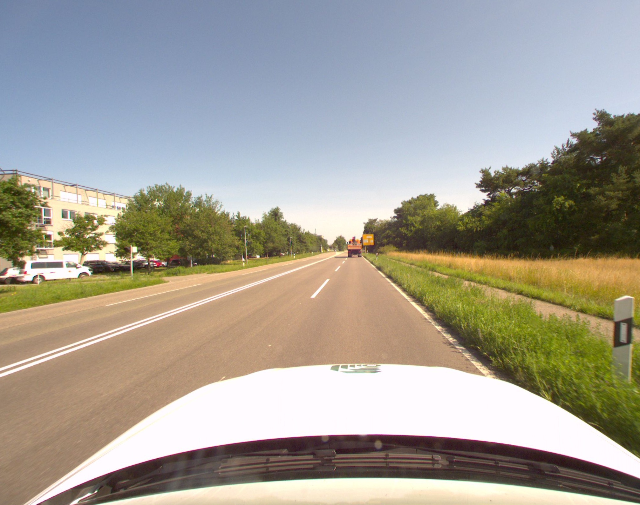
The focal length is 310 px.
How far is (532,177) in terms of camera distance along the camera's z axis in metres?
44.8

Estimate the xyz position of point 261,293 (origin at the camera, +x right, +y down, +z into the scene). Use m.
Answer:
(-1.95, 1.40, 10.89)

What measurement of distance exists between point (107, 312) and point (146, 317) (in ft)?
7.00

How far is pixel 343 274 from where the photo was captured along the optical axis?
1847cm

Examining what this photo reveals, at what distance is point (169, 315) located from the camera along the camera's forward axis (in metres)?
7.76

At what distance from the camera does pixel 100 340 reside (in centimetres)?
576

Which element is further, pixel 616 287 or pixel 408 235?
pixel 408 235

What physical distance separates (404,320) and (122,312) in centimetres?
741

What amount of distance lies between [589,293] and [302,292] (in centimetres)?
878

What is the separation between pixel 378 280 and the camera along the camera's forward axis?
14370 mm

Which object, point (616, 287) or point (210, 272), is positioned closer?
point (616, 287)

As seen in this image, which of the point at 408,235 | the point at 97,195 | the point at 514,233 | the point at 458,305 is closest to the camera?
the point at 458,305

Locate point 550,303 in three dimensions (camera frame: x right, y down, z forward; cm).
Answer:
(641, 140, 794)

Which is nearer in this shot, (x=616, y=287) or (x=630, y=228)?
(x=616, y=287)

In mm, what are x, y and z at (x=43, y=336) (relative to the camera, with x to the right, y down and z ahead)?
(-5179, 1570, 6469)

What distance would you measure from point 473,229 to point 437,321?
44.4 m

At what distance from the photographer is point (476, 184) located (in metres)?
49.9

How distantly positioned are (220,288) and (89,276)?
74.3 ft

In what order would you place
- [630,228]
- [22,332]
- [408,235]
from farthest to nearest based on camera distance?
1. [408,235]
2. [630,228]
3. [22,332]

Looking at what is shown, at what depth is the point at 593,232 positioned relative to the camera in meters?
30.4

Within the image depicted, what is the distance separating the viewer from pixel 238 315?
7.46 meters

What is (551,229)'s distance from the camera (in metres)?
35.6

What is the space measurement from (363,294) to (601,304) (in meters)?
6.20
